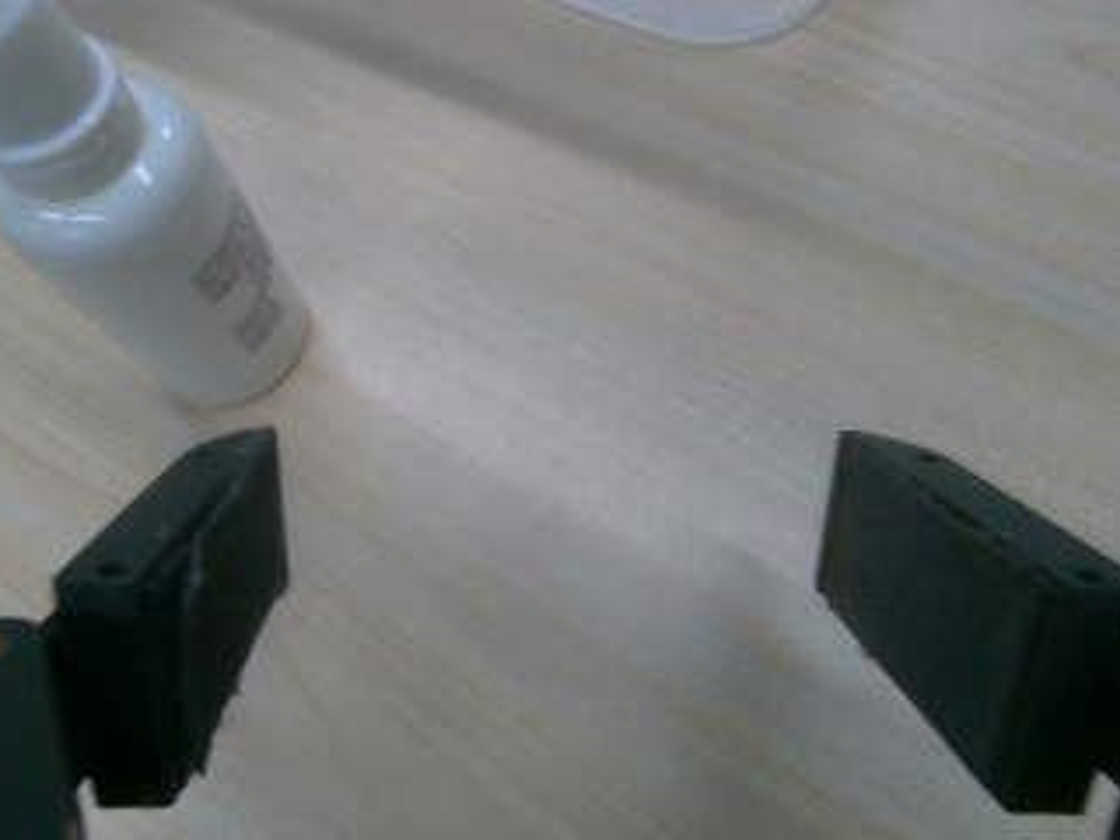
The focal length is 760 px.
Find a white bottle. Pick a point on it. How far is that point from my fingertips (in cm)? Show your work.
Where the fingertips would meet: pixel (541, 464), depth ≈ 11.2 cm
White bottle: pixel (120, 208), depth ≈ 9.5 cm
Forward = object depth - fingertip depth = 9.5 - 11.2 = -1.7 cm
Right of the fingertips ≈ -5.4 cm
Down from the fingertips ≈ -3.3 cm
Distance = sqrt(forward^2 + right^2 + down^2) = sqrt((-1.7)^2 + (-5.4)^2 + (-3.3)^2) = 6.6 cm
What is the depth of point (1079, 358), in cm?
13.3
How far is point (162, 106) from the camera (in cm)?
9.9
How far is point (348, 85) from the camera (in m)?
0.171
